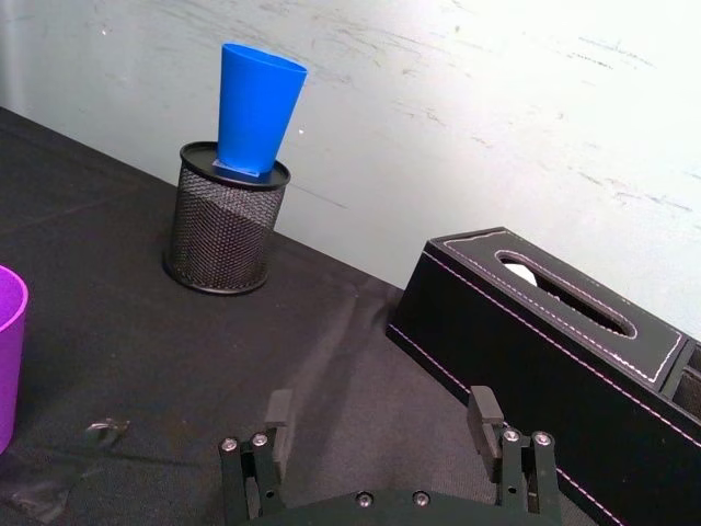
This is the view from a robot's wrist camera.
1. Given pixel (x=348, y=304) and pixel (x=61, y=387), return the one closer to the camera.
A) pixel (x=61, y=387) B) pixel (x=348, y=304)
A
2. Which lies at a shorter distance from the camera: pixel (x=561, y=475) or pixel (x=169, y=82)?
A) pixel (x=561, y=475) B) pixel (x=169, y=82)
A
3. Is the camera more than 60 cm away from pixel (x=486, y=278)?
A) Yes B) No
B
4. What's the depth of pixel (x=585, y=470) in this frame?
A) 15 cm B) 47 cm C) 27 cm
C
